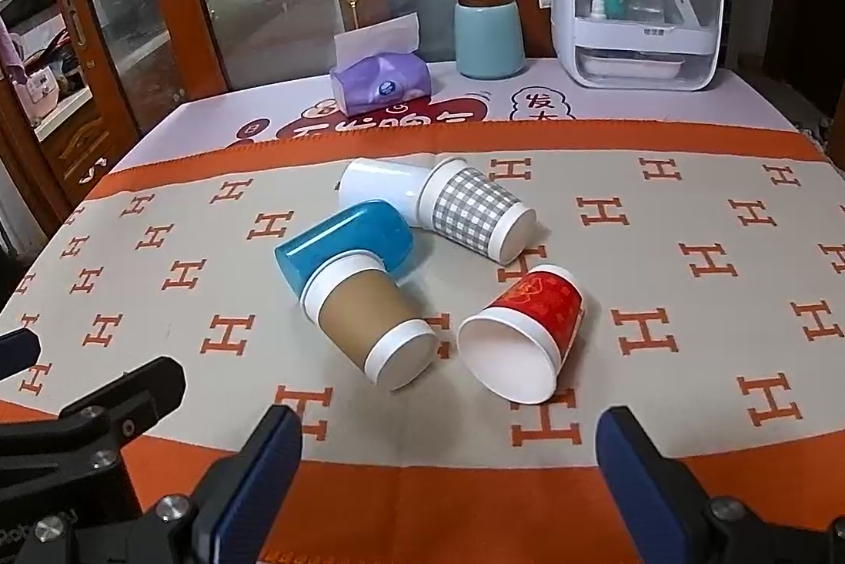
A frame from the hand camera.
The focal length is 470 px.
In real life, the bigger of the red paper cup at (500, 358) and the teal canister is the teal canister.
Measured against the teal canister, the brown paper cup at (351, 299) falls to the left in the image.
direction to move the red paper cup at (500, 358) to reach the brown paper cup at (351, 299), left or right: left
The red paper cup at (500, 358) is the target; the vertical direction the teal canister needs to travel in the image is down.
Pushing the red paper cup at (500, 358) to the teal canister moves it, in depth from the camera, farther
